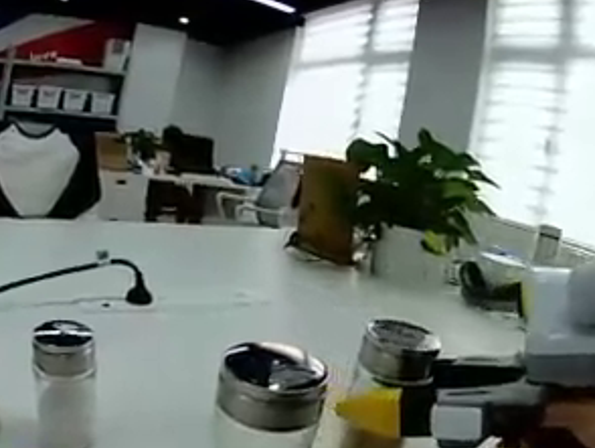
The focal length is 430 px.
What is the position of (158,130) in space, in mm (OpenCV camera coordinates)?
(-1679, -1168, 4938)

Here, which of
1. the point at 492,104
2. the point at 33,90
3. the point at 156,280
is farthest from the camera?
the point at 33,90

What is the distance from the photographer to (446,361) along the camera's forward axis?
274mm

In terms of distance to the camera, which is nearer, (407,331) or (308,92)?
(407,331)

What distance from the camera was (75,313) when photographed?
470mm

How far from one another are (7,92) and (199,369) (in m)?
4.786

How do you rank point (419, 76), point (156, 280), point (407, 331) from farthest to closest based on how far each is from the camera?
point (419, 76)
point (156, 280)
point (407, 331)

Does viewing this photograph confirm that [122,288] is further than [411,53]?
No

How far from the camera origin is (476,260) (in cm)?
103.9

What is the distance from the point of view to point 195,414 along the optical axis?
32.7 centimetres

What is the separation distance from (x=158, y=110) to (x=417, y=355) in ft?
16.983

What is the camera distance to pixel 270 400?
175 mm

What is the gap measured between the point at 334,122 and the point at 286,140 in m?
0.713

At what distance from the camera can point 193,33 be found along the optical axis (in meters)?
5.099

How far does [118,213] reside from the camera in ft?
8.810

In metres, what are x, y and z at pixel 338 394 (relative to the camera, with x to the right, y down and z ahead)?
(0.044, 0.173, 0.409)

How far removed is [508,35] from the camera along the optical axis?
236.7cm

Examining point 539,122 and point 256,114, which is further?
point 256,114

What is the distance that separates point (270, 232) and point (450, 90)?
200.3cm

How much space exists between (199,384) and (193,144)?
3.213 metres

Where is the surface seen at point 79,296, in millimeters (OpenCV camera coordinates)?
(-299, 94, 523)

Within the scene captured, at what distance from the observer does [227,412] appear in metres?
0.181

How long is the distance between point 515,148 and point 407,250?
6.017 feet
